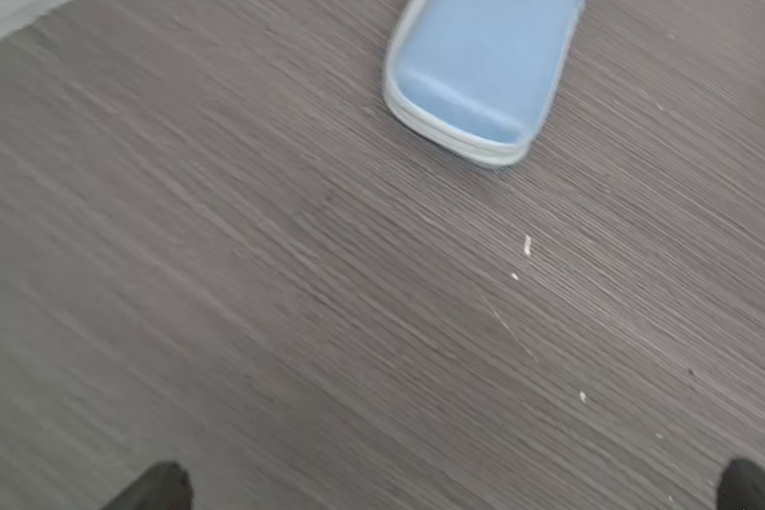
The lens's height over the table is 21 cm.
